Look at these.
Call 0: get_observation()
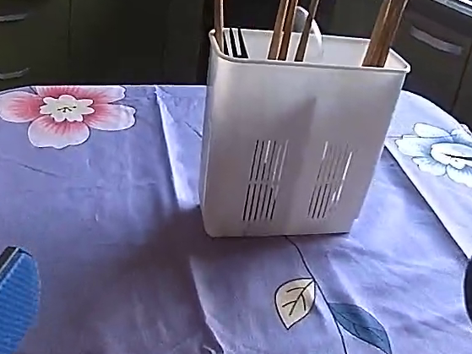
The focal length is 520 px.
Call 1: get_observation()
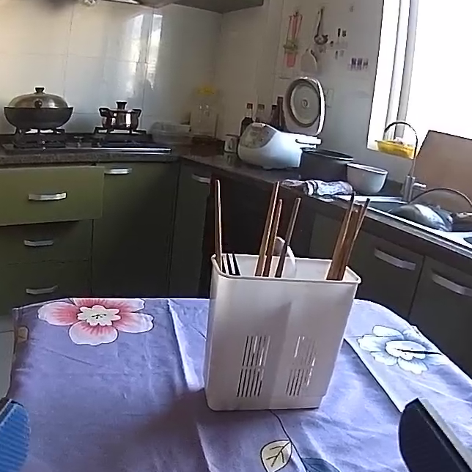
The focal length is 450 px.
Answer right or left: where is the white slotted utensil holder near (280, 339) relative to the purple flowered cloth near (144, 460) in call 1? right
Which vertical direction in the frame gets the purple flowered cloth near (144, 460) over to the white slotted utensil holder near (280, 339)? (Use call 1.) up
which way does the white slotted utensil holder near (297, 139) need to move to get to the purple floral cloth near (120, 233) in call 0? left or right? left
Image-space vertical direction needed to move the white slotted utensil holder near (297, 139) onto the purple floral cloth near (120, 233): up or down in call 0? down
